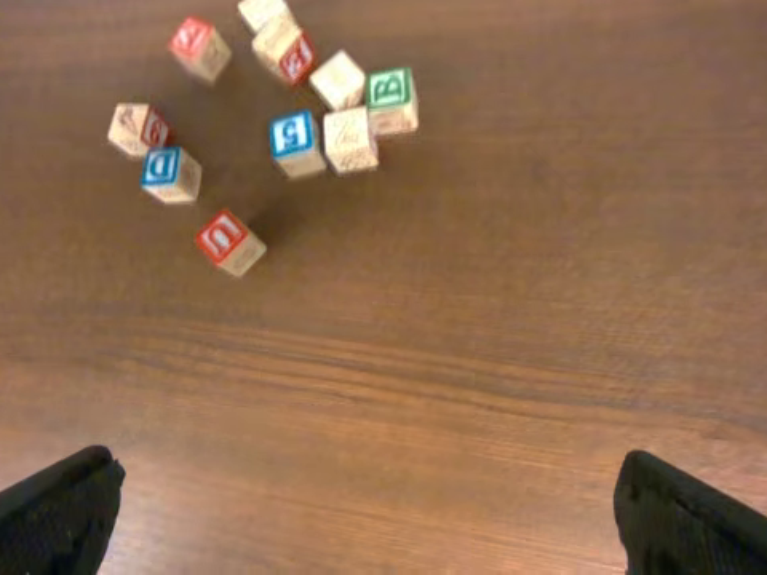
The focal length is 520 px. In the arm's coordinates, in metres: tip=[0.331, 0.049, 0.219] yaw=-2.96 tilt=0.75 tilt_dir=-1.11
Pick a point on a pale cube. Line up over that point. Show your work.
Pale cube: at (339, 79)
Going straight down, the gripper lands at: (458, 449)
Offset right in the picture ≈ -0.070 m
Offset up in the picture ≈ 0.245 m
Picture right, in the arm's axes = (cos(yaw), sin(yaw)) = (cos(-2.96), sin(-2.96)) = (-0.984, -0.181)
Picture up, in the arm's axes = (-sin(yaw), cos(yaw)) = (0.181, -0.984)
Move = offset right × picture right + offset up × picture up = -0.070 × (-0.984, -0.181) + 0.245 × (0.181, -0.984) = (0.113, -0.228) m
Target = tip + move = (0.331, 0.049) + (0.113, -0.228) = (0.444, -0.179) m
Length of the move = √(0.113² + (-0.228)²) = 0.254 m
Lined up already (within 0.02 m)? 0.254 ≥ 0.02, so no
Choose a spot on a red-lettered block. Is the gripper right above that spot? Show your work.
Red-lettered block: at (229, 241)
Going straight down, the gripper lands at: (458, 449)
Offset right in the picture ≈ -0.145 m
Offset up in the picture ≈ 0.131 m
Picture right, in the arm's axes = (cos(yaw), sin(yaw)) = (cos(-2.96), sin(-2.96)) = (-0.984, -0.181)
Picture up, in the arm's axes = (-sin(yaw), cos(yaw)) = (0.181, -0.984)
Move = offset right × picture right + offset up × picture up = -0.145 × (-0.984, -0.181) + 0.131 × (0.181, -0.984) = (0.166, -0.103) m
Target = tip + move = (0.331, 0.049) + (0.166, -0.103) = (0.497, -0.054) m
Length of the move = √(0.166² + (-0.103)²) = 0.195 m
Lined up (within 0.02 m)? 0.195 ≥ 0.02, so no
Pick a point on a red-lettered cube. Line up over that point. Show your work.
Red-lettered cube: at (200, 50)
Going straight down, the gripper lands at: (458, 449)
Offset right in the picture ≈ -0.186 m
Offset up in the picture ≈ 0.295 m
Picture right, in the arm's axes = (cos(yaw), sin(yaw)) = (cos(-2.96), sin(-2.96)) = (-0.984, -0.181)
Picture up, in the arm's axes = (-sin(yaw), cos(yaw)) = (0.181, -0.984)
Move = offset right × picture right + offset up × picture up = -0.186 × (-0.984, -0.181) + 0.295 × (0.181, -0.984) = (0.236, -0.257) m
Target = tip + move = (0.331, 0.049) + (0.236, -0.257) = (0.567, -0.208) m
Length of the move = √(0.236² + (-0.257)²) = 0.349 m
Lined up already (within 0.02 m)? 0.349 ≥ 0.02, so no
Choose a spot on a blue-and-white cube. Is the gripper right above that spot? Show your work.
Blue-and-white cube: at (171, 174)
Going straight down, the gripper lands at: (458, 449)
Offset right in the picture ≈ -0.195 m
Offset up in the picture ≈ 0.187 m
Picture right, in the arm's axes = (cos(yaw), sin(yaw)) = (cos(-2.96), sin(-2.96)) = (-0.984, -0.181)
Picture up, in the arm's axes = (-sin(yaw), cos(yaw)) = (0.181, -0.984)
Move = offset right × picture right + offset up × picture up = -0.195 × (-0.984, -0.181) + 0.187 × (0.181, -0.984) = (0.226, -0.149) m
Target = tip + move = (0.331, 0.049) + (0.226, -0.149) = (0.557, -0.100) m
Length of the move = √(0.226² + (-0.149)²) = 0.271 m
Lined up (within 0.02 m)? 0.271 ≥ 0.02, so no
